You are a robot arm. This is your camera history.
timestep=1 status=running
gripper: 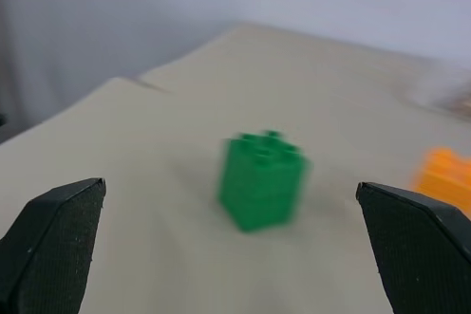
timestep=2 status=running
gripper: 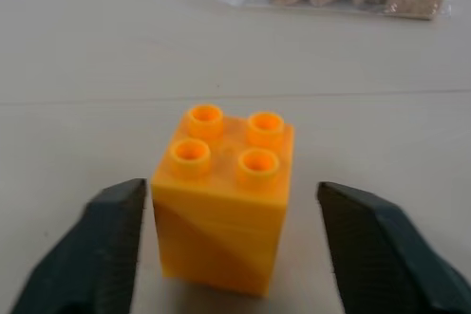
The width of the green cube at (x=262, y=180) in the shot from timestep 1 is 4.6 cm.
